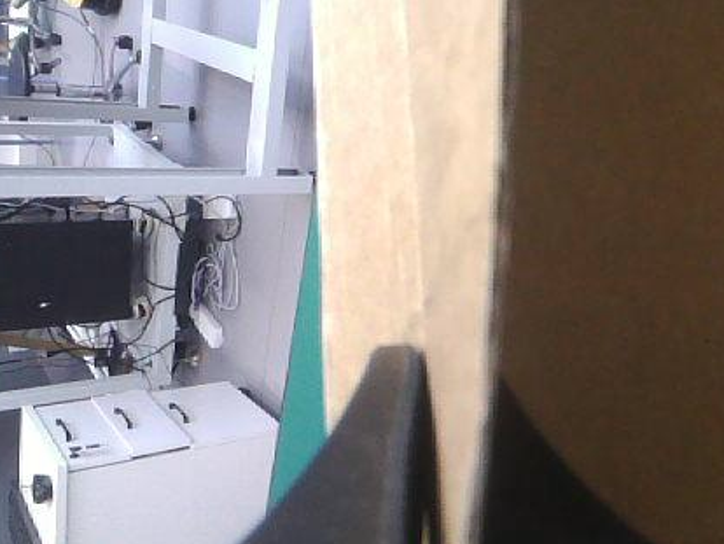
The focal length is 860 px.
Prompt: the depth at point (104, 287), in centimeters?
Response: 241.3 centimeters

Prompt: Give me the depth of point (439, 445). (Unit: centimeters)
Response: 9.6 centimeters

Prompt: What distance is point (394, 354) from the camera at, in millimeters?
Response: 113 millimeters

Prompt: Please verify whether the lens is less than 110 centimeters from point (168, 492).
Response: no

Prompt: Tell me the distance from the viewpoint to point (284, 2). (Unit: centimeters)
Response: 163.3 centimeters

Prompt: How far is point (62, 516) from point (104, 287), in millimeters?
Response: 701 millimeters

